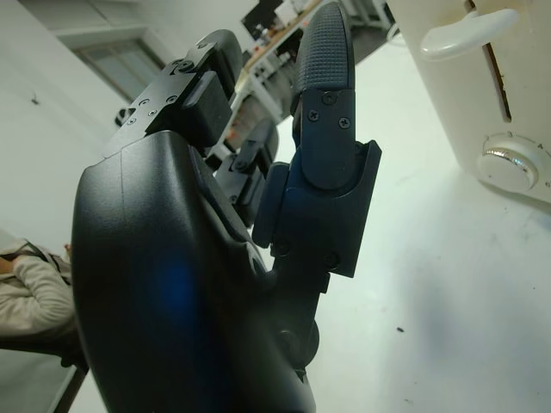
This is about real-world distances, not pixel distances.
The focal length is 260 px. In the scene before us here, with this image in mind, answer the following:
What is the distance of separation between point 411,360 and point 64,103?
2894mm

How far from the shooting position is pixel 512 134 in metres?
0.124

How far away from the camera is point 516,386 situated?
0.104 m

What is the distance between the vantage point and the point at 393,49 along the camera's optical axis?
476 mm

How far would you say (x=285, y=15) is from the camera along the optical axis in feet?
9.032

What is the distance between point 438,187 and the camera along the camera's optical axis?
20.4 cm

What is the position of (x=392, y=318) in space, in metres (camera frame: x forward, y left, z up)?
(0.162, -0.079, -0.076)

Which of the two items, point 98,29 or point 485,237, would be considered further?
point 98,29

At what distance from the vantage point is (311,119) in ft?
0.233

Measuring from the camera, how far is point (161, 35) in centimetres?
401.2

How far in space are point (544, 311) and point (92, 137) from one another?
285.7cm

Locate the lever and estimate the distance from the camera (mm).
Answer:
(460, 30), 99 mm

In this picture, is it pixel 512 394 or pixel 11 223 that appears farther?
pixel 11 223

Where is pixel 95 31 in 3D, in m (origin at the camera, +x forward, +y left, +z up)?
(2.980, 2.040, 1.989)

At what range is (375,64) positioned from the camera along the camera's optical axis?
1.623ft

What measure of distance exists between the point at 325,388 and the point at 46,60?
10.217ft

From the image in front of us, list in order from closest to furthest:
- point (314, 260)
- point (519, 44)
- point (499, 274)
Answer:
1. point (314, 260)
2. point (519, 44)
3. point (499, 274)

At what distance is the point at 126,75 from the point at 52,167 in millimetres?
2080
